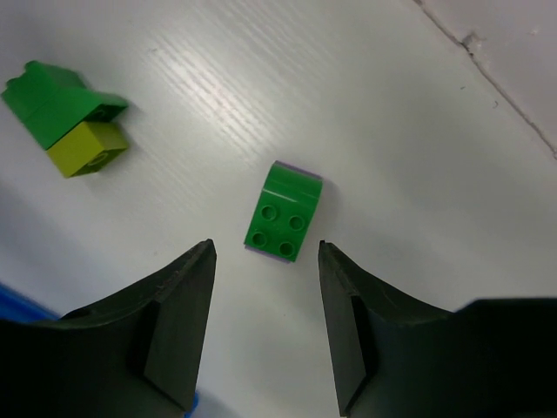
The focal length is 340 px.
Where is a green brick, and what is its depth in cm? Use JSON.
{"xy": [289, 199], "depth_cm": 18.7}
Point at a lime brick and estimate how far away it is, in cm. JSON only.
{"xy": [91, 144], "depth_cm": 19.6}
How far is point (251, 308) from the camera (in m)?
0.245
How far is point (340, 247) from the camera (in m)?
0.229
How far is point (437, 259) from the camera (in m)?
0.226
